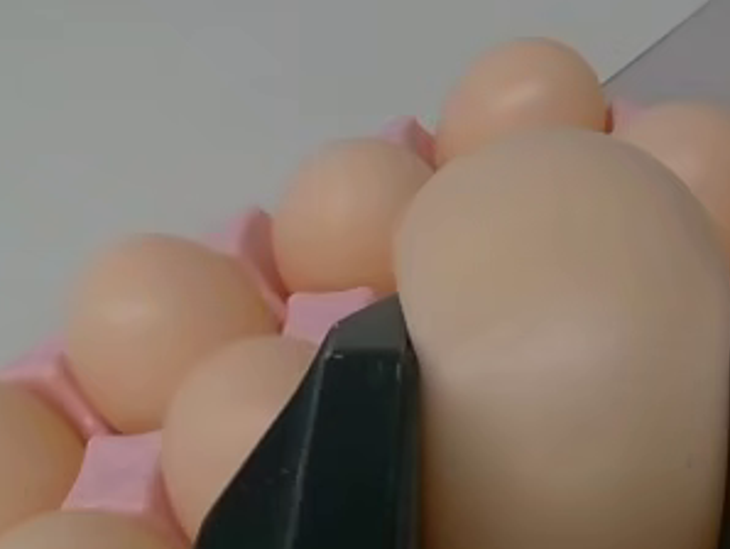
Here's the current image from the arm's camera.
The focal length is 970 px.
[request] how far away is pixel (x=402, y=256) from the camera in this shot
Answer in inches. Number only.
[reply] 3.6
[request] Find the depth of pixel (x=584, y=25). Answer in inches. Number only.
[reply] 11.7
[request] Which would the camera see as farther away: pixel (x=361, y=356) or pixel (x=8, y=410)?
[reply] pixel (x=8, y=410)
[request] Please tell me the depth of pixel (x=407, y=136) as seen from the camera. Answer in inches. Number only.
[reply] 9.7
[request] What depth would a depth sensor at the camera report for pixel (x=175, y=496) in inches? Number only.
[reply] 6.4
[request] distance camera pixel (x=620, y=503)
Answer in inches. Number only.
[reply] 3.0
